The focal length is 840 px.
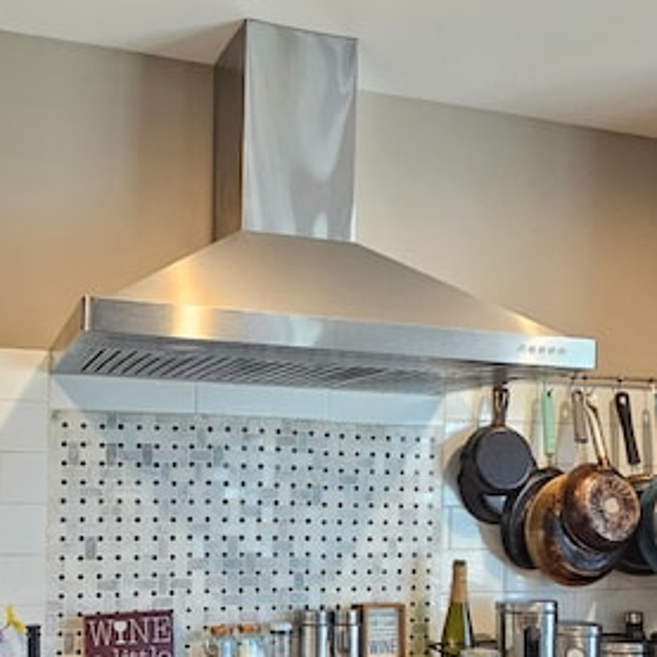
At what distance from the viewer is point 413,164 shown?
6.80ft

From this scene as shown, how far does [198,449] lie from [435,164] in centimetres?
89

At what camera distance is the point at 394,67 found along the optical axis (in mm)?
1951

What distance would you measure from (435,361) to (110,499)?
0.70 metres

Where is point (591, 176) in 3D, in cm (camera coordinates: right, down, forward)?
(63, -35, 228)

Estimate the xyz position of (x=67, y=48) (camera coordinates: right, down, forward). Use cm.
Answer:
(-54, -56, 177)

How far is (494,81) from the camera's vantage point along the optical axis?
6.68 feet

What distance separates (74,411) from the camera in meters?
1.62

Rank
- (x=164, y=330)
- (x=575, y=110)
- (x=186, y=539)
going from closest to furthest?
(x=164, y=330) → (x=186, y=539) → (x=575, y=110)

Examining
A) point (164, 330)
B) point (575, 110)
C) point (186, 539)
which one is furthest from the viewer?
point (575, 110)

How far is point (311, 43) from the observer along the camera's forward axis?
1.79m

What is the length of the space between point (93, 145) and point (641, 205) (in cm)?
139

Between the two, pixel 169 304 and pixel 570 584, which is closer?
pixel 169 304

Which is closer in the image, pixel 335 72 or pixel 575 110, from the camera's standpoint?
pixel 335 72

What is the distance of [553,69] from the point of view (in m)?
1.99

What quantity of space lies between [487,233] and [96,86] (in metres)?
0.96

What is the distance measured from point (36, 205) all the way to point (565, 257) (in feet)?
4.20

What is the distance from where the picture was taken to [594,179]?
2.29 metres

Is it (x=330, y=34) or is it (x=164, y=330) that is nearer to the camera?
(x=164, y=330)

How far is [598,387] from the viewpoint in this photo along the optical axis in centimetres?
218

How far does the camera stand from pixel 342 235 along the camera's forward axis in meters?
1.74

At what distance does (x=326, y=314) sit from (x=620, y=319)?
1161 mm

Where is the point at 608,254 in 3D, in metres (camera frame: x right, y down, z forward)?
(0.68, -0.16, 2.27)
